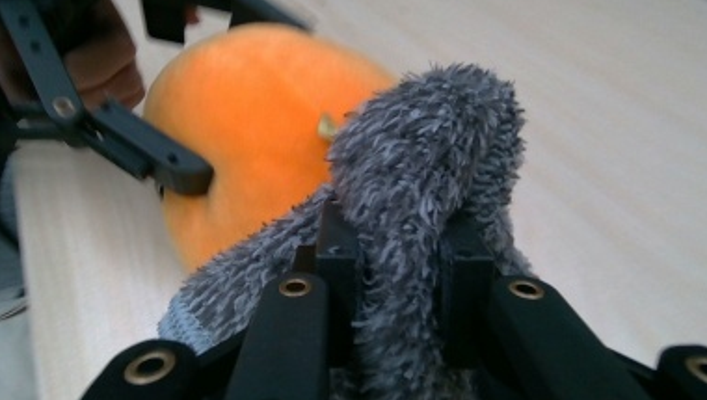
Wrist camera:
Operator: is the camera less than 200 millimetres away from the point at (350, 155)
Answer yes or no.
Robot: Yes
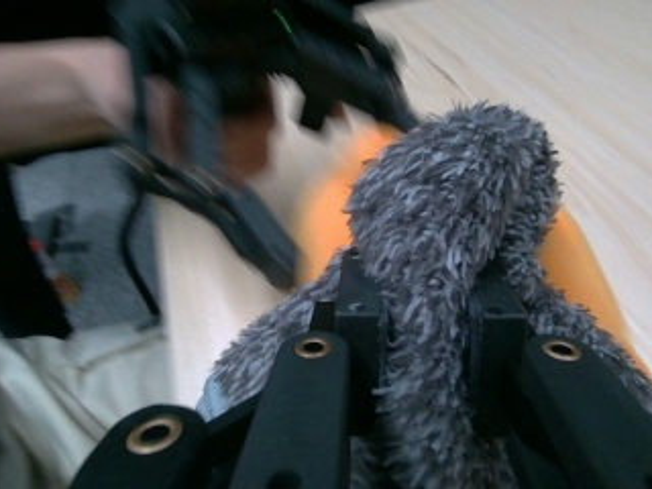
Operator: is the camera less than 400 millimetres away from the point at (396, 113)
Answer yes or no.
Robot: Yes
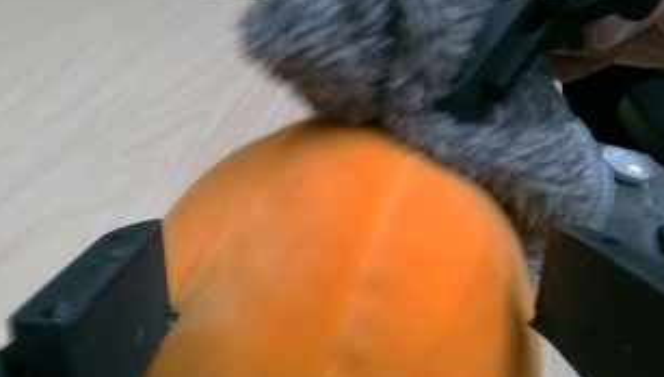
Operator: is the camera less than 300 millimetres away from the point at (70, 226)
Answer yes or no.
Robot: Yes
